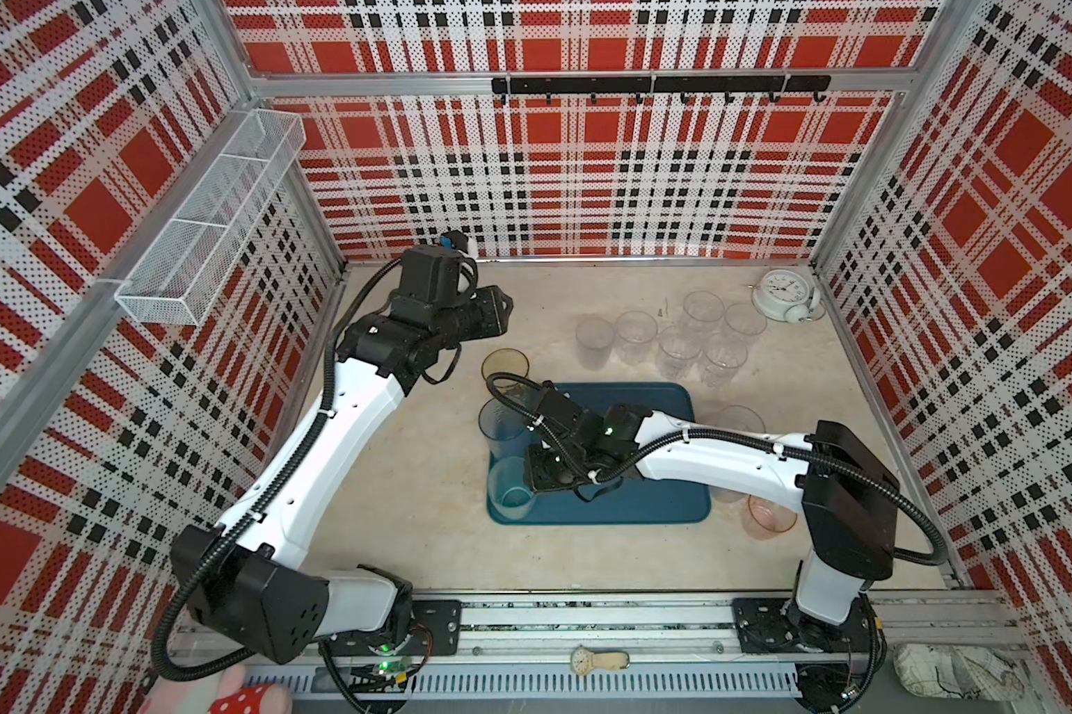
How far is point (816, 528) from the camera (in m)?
0.451
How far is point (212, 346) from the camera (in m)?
0.834
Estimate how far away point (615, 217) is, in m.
1.208
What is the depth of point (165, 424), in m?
0.737
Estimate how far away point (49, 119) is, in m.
0.571
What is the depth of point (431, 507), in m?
0.865
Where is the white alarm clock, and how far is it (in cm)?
(785, 295), 110.8 cm
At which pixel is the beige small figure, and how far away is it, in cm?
(584, 660), 70.8 cm
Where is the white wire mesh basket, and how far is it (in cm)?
(178, 281), 69.3 cm
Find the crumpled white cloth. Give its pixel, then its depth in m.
(932, 672), 0.682 m
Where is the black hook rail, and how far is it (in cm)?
(776, 84), 90.2 cm
